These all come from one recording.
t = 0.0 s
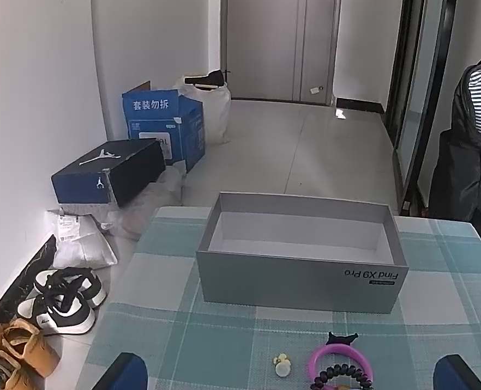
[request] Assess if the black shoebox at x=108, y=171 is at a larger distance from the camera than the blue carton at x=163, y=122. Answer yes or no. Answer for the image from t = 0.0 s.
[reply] No.
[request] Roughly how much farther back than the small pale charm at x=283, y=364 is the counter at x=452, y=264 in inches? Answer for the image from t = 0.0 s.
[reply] It's 4 in farther away.
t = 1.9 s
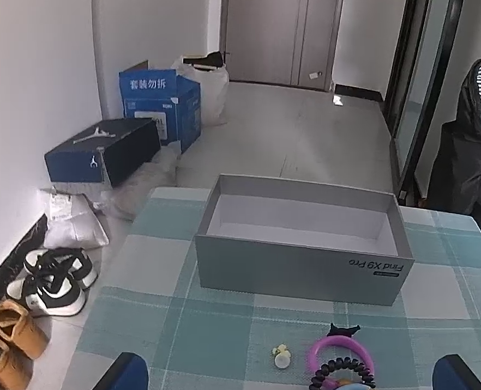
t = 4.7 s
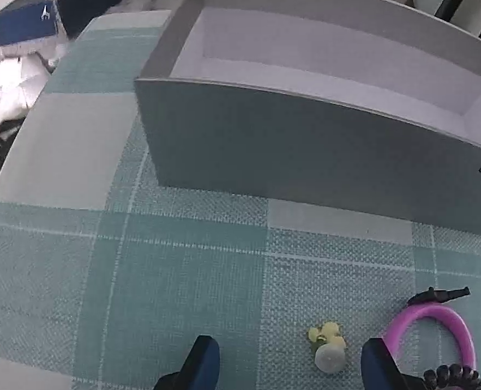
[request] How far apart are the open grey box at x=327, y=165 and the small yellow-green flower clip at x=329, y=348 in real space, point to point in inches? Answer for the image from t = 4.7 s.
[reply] roughly 3 in
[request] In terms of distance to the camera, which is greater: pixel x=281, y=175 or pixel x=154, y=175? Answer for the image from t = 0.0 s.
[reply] The more distant is pixel x=281, y=175.
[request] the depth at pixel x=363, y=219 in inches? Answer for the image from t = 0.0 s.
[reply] Approximately 13 in.
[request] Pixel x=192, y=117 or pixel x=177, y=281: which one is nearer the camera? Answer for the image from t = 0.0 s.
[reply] Pixel x=177, y=281 sits closer.
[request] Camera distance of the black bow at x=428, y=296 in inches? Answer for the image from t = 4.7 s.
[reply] Its depth is about 5 in.
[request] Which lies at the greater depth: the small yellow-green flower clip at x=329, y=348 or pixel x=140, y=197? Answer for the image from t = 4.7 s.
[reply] Pixel x=140, y=197, it's more distant.
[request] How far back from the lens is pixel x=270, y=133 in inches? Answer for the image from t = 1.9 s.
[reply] It's about 66 in away.
